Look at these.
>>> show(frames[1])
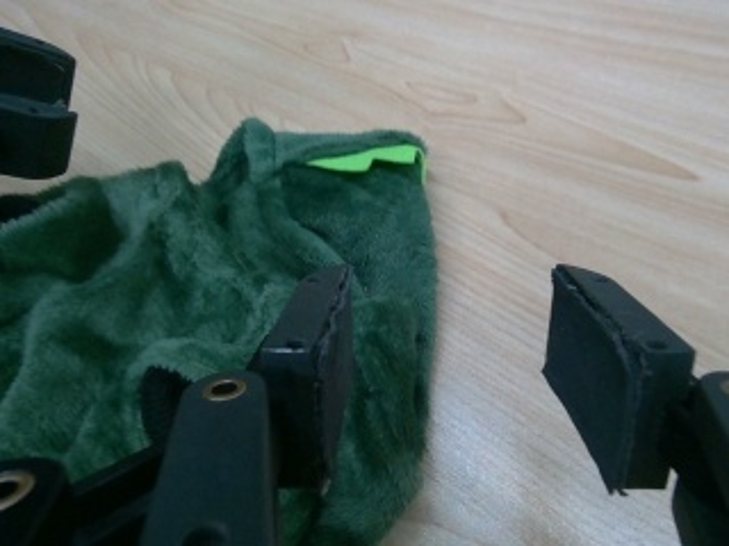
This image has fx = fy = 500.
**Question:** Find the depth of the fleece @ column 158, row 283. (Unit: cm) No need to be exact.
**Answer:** 18 cm

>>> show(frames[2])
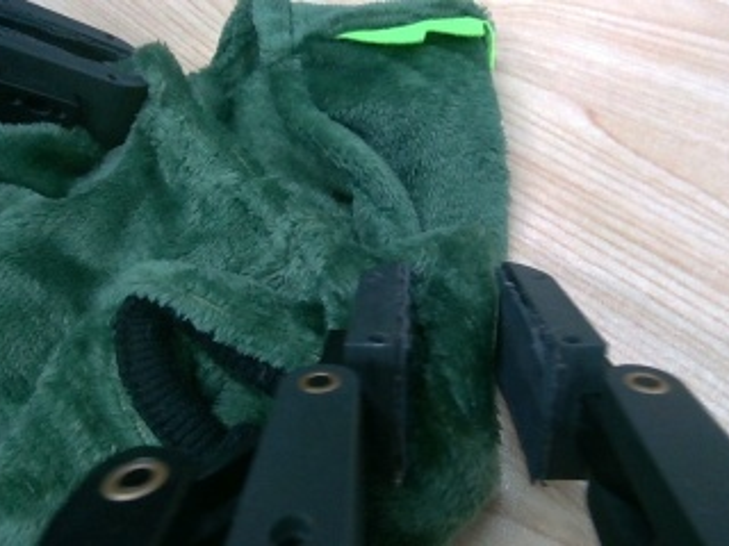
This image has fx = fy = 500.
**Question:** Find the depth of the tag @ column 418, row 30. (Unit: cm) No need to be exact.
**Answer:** 13 cm

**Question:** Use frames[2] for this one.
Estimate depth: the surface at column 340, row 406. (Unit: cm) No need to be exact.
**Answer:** 6 cm

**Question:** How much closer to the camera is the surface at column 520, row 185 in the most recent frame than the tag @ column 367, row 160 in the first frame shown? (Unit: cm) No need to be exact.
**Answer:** 4 cm

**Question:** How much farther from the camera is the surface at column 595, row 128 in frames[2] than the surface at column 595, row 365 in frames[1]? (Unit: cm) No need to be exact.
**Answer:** 5 cm

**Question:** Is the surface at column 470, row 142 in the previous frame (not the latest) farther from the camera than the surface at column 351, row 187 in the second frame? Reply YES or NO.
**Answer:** YES

